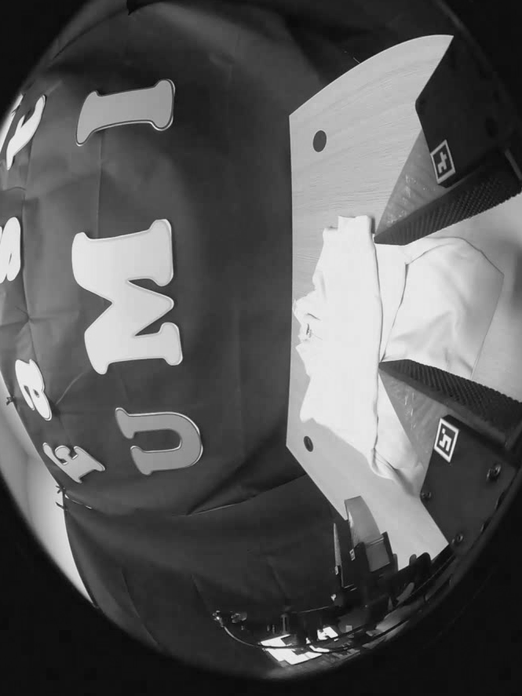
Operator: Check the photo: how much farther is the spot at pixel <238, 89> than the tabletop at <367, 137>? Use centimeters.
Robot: 9cm
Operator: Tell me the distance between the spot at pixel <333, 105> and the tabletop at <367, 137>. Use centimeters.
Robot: 16cm
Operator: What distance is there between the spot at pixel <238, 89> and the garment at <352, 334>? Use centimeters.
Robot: 71cm
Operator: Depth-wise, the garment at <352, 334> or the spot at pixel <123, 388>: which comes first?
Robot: the garment at <352, 334>
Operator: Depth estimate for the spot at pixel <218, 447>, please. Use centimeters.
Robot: 88cm
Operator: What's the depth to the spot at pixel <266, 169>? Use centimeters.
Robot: 54cm
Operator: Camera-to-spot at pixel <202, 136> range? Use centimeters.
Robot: 43cm
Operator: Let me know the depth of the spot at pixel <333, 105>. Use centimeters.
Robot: 34cm
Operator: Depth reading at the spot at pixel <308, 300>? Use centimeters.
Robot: 65cm
